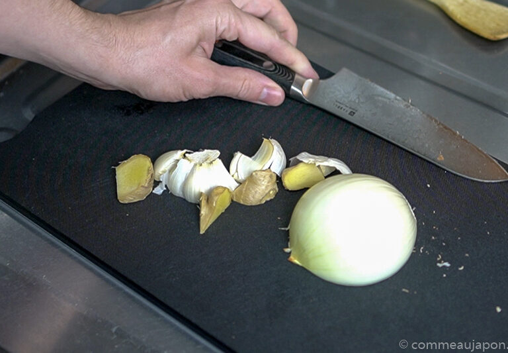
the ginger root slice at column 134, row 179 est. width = 2.9 centimetres
